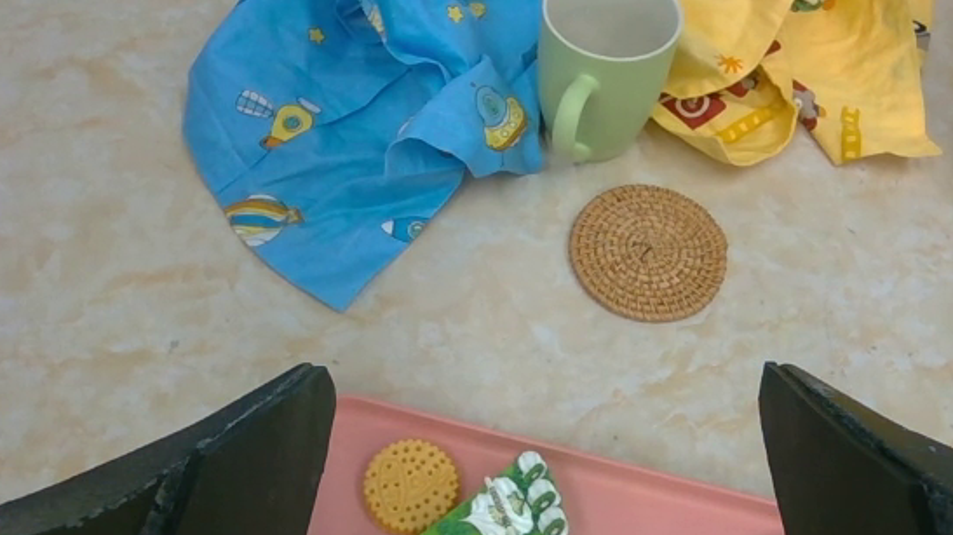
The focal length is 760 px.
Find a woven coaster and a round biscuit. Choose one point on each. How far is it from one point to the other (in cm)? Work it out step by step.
Woven coaster: at (647, 251), depth ≈ 46.6 cm
Round biscuit: at (410, 487), depth ≈ 37.2 cm
Offset across the image ≈ 17.7 cm
Depth offset = 46.6 - 37.2 = 9.4 cm
Total distance = √(offset across the image² + depth offset²) = √(17.7² + 9.4²) = 20.0 cm
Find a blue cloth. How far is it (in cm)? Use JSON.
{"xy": [351, 131], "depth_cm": 47.9}
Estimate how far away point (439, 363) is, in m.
0.422
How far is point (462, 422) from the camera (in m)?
0.391
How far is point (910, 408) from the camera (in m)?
0.431
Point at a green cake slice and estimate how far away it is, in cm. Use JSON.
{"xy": [499, 511], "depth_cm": 34.4}
